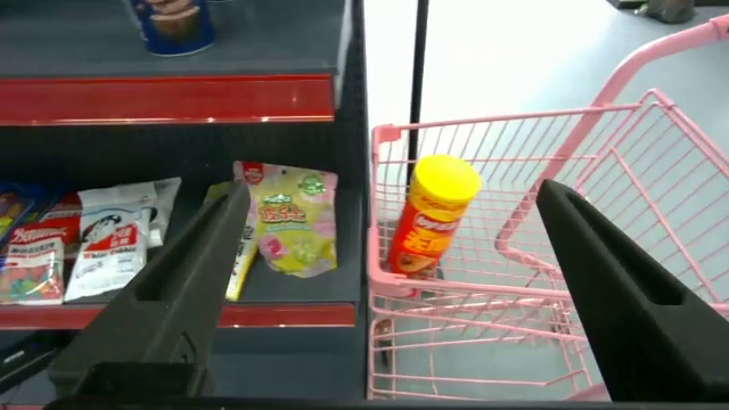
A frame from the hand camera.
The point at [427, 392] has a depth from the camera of 0.981 m.
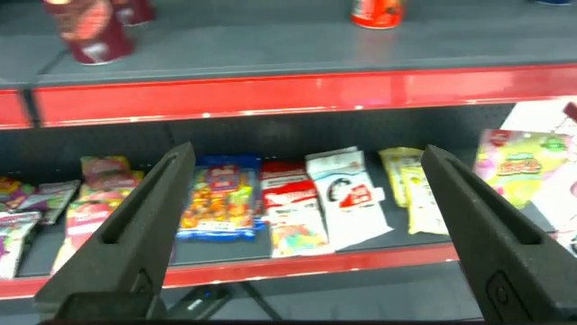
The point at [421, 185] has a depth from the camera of 0.714 m.
